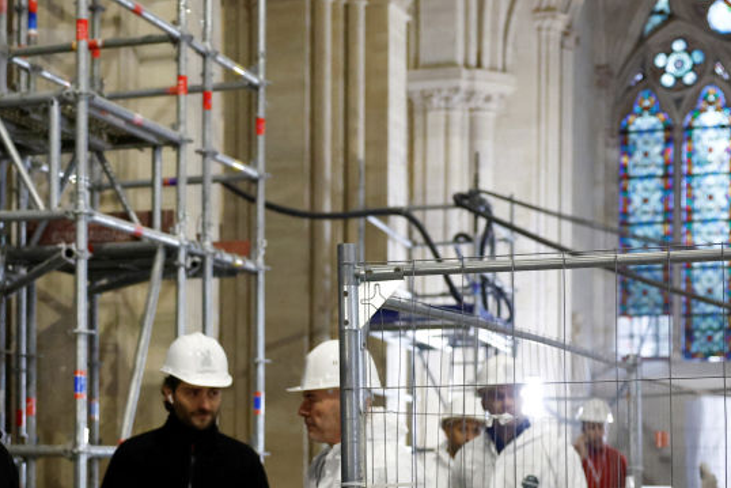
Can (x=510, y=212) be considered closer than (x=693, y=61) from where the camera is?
Yes

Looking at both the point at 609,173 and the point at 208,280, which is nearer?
the point at 208,280

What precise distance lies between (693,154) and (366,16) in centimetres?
1724

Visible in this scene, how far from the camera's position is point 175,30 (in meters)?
8.59

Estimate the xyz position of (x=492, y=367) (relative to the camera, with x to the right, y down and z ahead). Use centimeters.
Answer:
(65, 63, 789)

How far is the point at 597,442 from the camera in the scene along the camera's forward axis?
425 inches

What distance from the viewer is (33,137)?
870 cm

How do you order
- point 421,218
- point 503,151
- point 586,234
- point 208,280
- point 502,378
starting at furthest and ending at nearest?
point 586,234
point 503,151
point 421,218
point 208,280
point 502,378

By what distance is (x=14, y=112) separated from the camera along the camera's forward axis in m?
8.08

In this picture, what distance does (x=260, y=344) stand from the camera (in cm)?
945

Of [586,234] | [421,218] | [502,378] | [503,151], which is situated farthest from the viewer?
[586,234]

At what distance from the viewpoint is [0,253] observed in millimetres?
8358

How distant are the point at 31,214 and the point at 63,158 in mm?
2434

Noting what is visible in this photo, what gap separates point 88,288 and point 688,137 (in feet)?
75.6

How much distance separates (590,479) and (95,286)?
3.41 m

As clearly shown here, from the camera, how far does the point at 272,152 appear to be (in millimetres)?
14468

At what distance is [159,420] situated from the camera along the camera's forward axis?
10.3 meters

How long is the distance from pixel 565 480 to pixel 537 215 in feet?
58.0

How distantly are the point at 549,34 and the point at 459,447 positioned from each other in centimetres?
1740

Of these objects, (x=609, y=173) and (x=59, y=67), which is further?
(x=609, y=173)

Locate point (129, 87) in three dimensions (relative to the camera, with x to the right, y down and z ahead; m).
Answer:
(-1.58, -1.05, 10.21)

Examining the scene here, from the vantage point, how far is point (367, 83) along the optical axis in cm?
1483

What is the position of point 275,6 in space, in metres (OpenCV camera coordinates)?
(-0.86, -2.27, 14.65)
